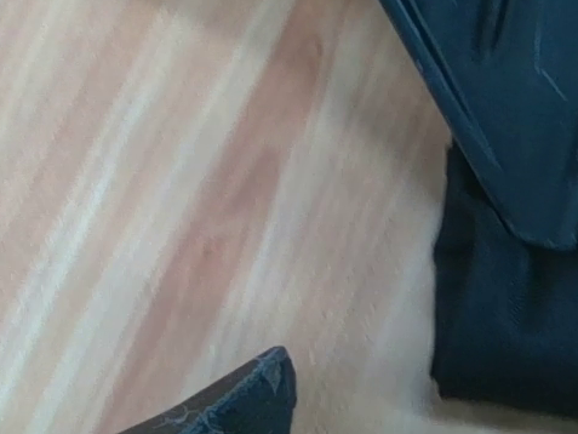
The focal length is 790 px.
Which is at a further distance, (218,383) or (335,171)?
(335,171)

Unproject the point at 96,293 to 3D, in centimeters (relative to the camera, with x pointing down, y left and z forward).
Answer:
(1.6, 3.8, 17.3)

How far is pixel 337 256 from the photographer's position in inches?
6.43

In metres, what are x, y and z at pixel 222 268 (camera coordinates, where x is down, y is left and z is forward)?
(0.011, 0.013, 0.169)

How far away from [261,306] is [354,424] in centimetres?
3.1

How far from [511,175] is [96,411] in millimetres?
93

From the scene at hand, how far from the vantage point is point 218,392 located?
0.127m

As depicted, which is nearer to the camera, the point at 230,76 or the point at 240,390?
the point at 240,390

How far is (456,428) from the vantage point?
5.76 inches

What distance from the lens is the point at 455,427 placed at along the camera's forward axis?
14.6 cm

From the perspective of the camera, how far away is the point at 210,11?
0.189 m

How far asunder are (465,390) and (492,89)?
0.055 metres

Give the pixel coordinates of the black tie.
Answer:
(534,333)

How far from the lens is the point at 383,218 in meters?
0.163

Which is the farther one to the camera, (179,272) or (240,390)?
(179,272)

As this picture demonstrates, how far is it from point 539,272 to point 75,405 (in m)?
0.094

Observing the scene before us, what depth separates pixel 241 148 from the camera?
0.176 m

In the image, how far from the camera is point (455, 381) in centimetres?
14.2
